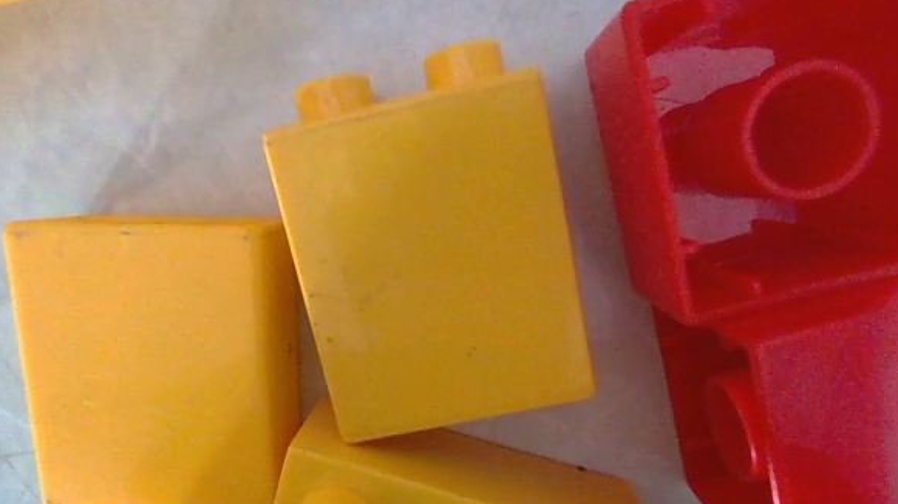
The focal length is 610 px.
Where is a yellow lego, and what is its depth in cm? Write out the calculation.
Location: (424, 214)
Edges: (401, 99), (463, 421)
Size in pixels = sqrt((463 - 401)^2 + (421 - 99)^2) = 328 px
True size: about 3.8 cm
Distance = focal length * true size / size in pixels = 610 * 3.8 / 328 = 7.1 cm
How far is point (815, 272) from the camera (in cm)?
6.0
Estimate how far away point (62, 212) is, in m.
0.086
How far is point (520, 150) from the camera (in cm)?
6.6
